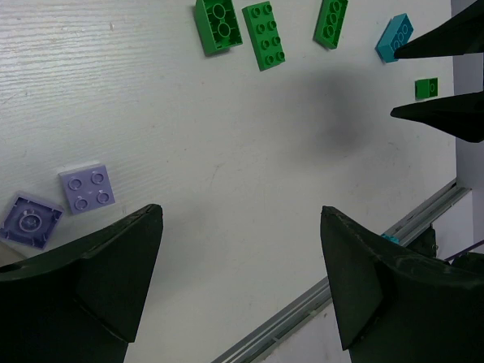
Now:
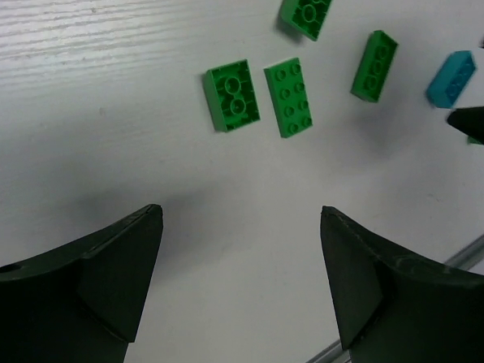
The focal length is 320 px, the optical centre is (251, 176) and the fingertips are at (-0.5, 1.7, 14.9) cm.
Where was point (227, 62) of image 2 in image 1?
out of view
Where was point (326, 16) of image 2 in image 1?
out of view
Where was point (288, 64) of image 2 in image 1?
[261, 5]
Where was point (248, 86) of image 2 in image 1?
[231, 14]
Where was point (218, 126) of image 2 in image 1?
[209, 48]
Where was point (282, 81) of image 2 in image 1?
[257, 18]
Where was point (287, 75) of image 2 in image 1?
[261, 14]
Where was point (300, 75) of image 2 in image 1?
[271, 15]
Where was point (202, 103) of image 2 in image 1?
[193, 32]
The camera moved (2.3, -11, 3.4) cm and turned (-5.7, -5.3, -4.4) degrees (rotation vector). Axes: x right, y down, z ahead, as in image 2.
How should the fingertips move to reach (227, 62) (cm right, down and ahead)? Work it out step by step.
In image 1: out of view, so can't triangulate
Estimated depth ≈ 25.1 cm
Right of the camera = (x − centre x) × depth ÷ focal length = (227 − 251) × 25.1 ÷ 320 = -1.9 cm
Down from the camera = (y − centre y) × depth ÷ focal length = (62 − 176) × 25.1 ÷ 320 = -8.9 cm
From the fingertips = (right, down, depth) − fingertips = (-1.9, -8.9, 25.1) − (-0.5, 1.7, 14.9) = (-1.4, -10.6, 10.2) cm
Between the fingers? no
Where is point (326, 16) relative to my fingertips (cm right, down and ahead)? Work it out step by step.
In image 1: out of view, so can't triangulate
Estimated depth ≈ 26.0 cm
Right of the camera ≈ 6.1 cm
Down from the camera ≈ -13.2 cm
From the fingertips = (right, down, depth) − fingertips = (6.1, -13.2, 26.0) − (-0.5, 1.7, 14.9) = (6.6, -14.9, 11.1) cm
Between the fingers? no
